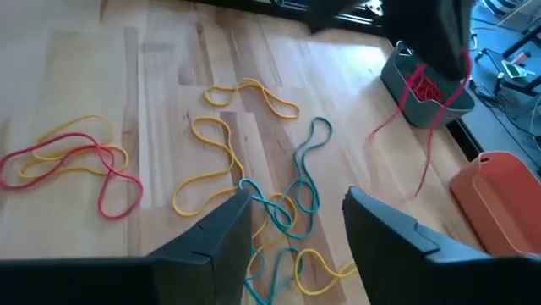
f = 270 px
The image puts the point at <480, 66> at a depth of 114.0 in.
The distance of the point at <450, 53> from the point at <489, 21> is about 183.3 in.
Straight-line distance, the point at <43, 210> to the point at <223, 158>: 6.2 in.
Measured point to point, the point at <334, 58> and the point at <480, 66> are 129.0 in apart.
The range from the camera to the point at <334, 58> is 18.9 in.
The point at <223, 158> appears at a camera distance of 11.7 in.
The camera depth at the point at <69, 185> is 9.1 in.
